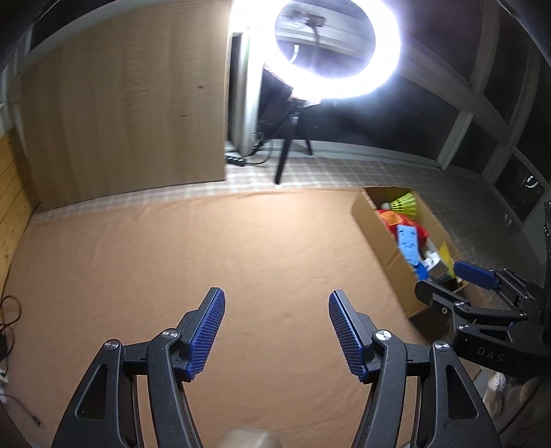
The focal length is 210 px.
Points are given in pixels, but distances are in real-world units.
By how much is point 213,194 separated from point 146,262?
19.5 cm

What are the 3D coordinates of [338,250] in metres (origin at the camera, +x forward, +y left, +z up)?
(0.368, -0.113, -0.047)

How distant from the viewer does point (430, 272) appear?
30.0 cm

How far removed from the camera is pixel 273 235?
1.224ft

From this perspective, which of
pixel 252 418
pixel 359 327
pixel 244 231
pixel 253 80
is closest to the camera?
pixel 359 327

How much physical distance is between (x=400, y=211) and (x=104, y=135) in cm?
66.5

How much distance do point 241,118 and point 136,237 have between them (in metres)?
0.356

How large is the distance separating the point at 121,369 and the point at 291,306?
263mm

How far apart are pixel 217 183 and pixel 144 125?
0.691 feet

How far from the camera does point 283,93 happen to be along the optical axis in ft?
1.442

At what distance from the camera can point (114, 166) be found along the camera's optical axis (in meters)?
0.363

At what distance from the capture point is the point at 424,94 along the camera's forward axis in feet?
1.718

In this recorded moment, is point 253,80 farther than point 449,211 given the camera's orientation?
No

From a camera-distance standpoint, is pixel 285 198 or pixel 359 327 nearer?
pixel 359 327

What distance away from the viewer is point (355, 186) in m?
0.522

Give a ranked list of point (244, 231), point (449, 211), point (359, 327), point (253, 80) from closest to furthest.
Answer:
point (359, 327) → point (244, 231) → point (253, 80) → point (449, 211)

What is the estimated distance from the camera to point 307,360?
0.237 metres

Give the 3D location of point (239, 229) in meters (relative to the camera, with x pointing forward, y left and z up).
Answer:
(0.373, 0.063, -0.010)

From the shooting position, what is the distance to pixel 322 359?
0.239 metres

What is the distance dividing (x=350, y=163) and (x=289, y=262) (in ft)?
1.374

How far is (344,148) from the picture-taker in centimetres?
64.0

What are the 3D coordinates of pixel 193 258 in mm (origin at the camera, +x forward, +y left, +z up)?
(322, 131, -53)

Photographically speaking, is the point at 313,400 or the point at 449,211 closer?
the point at 313,400
